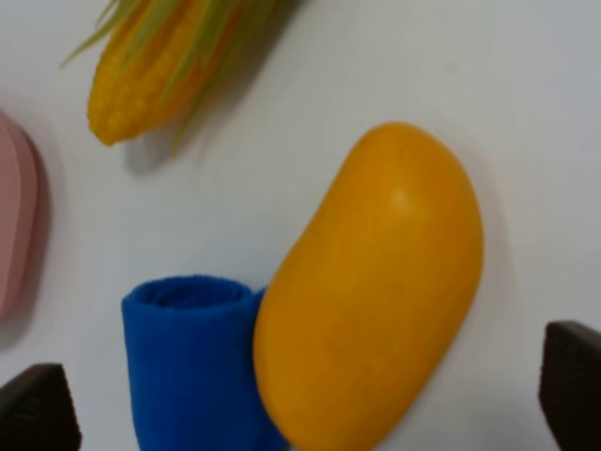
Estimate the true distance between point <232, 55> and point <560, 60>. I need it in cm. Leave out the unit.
12.4

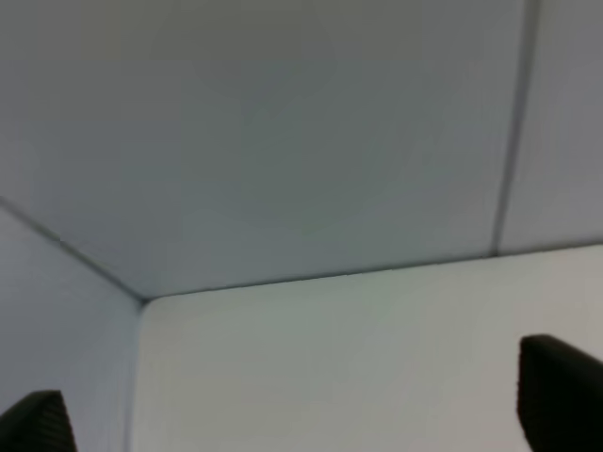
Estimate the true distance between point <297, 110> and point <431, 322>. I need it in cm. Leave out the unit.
30.4

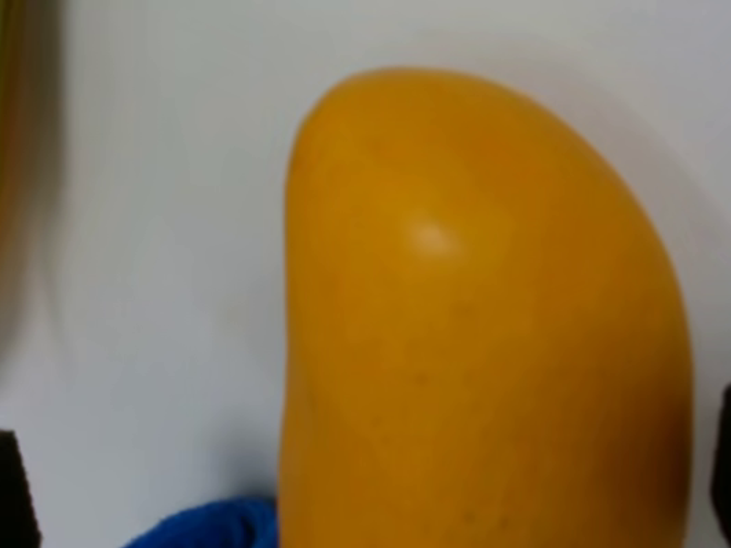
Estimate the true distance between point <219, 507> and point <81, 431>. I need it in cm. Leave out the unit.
5.5

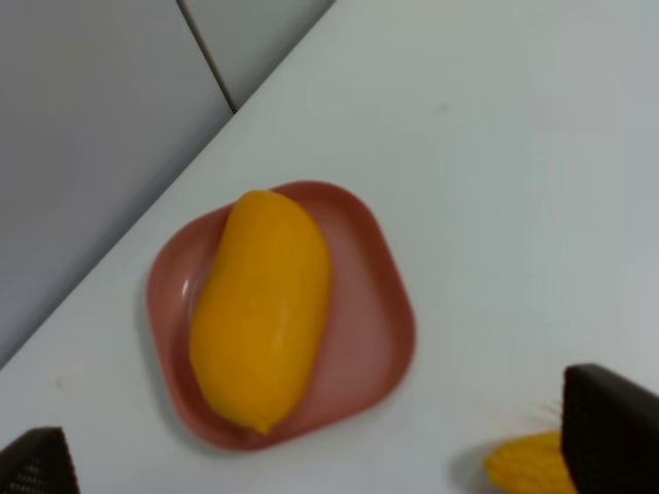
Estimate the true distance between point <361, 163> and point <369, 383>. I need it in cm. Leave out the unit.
13.5

